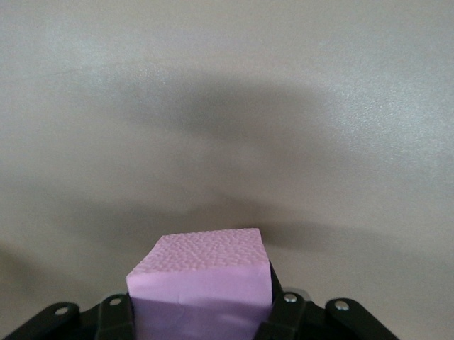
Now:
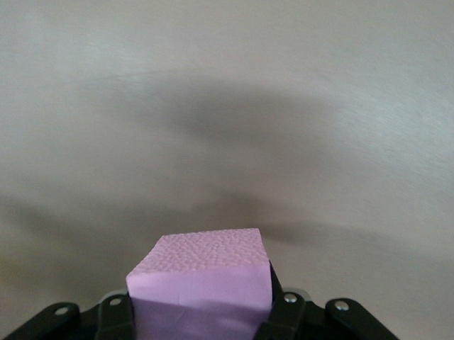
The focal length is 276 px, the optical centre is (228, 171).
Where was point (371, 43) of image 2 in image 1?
[331, 27]
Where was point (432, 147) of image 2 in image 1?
[398, 135]
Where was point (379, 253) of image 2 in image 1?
[349, 247]
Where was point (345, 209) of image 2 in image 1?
[312, 202]
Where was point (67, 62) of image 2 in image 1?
[24, 58]
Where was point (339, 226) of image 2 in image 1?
[307, 220]
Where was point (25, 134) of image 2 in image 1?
out of view
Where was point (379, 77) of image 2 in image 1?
[340, 62]
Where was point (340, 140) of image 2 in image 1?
[304, 130]
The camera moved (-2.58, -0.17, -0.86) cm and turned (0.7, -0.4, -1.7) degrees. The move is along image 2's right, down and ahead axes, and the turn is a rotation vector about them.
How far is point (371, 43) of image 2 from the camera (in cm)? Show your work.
In image 1: (331, 27)
Lens distortion: small
With the camera's turn undone = (331, 27) rotated by (-0.7, 0.4, 1.7) degrees = (337, 34)
Disparity in x = 337 − 371 = -34 px
Pixels from centre = 337 − 228 = 109 px
Depth = (focal length × move right − pixels from centre × move ahead) / disparity = (276 × (-2.58) − 109 × (-0.86)) / (-34) = (-712.08 − (-93.74)) / (-34) = -618.34 / (-34) = 18.2 cm
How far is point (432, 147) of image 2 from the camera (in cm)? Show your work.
In image 1: (398, 135)
Lens distortion: small
With the camera's turn undone = (398, 135) rotated by (-0.7, 0.4, 1.7) degrees = (401, 143)
Disparity in x = 401 − 432 = -31 px
Pixels from centre = 401 − 228 = 173 px
Depth = (focal length × move right − pixels from centre × move ahead) / disparity = (276 × (-2.58) − 173 × (-0.86)) / (-31) = (-712.08 − (-148.78)) / (-31) = -563.3 / (-31) = 18.2 cm
